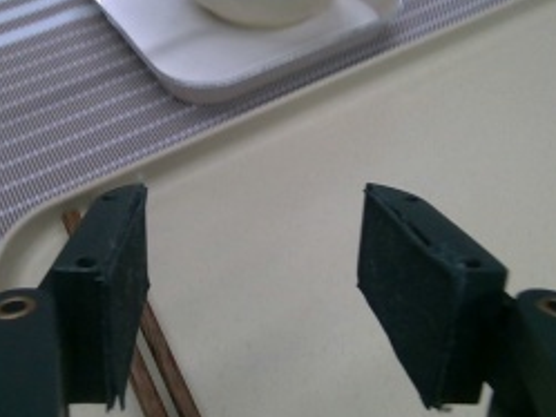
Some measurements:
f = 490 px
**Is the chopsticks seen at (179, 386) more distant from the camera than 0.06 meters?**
yes

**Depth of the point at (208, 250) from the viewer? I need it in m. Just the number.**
0.182

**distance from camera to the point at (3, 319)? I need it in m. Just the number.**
0.061

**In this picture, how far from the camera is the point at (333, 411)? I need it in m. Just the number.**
0.156

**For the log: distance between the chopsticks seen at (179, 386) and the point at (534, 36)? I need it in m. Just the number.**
0.264

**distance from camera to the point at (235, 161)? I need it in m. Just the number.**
0.209

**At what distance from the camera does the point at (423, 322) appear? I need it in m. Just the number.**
0.083

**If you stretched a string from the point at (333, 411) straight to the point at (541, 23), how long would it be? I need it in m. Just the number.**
0.252

